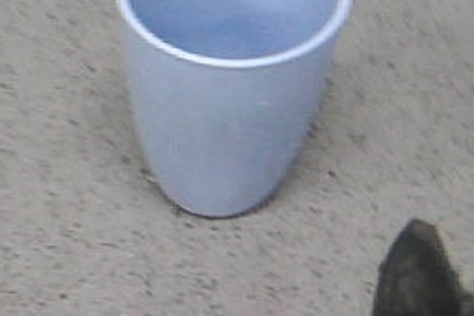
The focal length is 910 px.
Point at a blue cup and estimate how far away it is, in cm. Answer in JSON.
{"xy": [235, 0], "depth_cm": 35.3}
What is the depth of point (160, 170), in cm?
35.4
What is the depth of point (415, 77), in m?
0.419
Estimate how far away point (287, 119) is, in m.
0.314
